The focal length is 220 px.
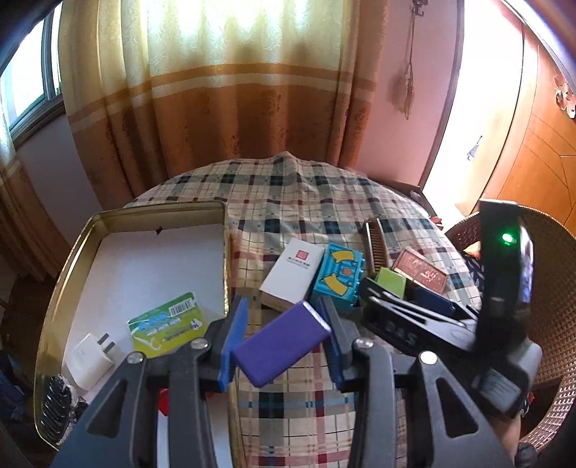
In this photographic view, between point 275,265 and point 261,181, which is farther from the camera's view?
point 261,181

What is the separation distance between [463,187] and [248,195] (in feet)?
6.085

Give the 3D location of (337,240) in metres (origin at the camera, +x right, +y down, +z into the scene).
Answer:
(0.070, -0.007, 0.273)

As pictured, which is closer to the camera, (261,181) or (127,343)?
(127,343)

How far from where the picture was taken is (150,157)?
545 millimetres

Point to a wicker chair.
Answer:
[554, 324]

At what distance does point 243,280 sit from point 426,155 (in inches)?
41.08

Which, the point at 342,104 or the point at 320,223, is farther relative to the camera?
the point at 342,104

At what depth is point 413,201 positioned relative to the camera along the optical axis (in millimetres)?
783

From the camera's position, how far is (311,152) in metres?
0.648

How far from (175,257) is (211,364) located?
7.42 inches

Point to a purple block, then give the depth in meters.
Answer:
(281, 347), 0.077 meters

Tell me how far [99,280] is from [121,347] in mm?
95

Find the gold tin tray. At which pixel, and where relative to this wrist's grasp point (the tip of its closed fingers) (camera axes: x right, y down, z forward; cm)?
[225, 252], offset (-4.9, -2.9, 5.7)

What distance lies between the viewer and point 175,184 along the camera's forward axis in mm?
336

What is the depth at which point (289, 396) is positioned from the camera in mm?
154

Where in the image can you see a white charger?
(92,356)

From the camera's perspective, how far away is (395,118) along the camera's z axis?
66.8cm

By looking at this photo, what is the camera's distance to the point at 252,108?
0.526 m

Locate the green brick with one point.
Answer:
(391, 283)

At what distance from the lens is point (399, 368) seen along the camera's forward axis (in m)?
0.065

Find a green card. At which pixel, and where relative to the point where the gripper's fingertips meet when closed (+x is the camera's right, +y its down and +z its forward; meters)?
(166, 324), offset (-0.095, 0.029, 0.024)

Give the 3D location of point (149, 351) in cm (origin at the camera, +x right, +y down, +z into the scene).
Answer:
(-10.5, 8.3, 13.7)
